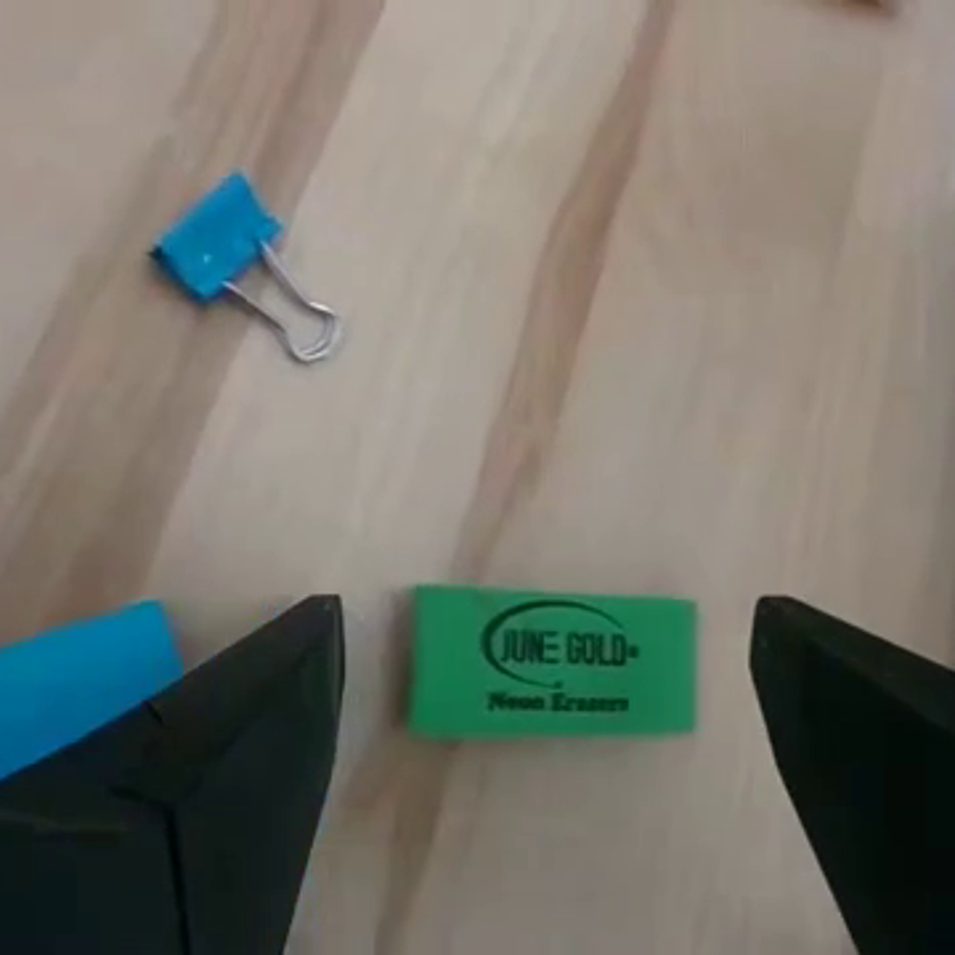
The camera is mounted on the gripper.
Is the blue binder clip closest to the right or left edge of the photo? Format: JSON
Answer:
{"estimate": "left"}
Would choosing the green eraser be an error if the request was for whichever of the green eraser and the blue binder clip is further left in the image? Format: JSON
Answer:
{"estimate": "yes"}
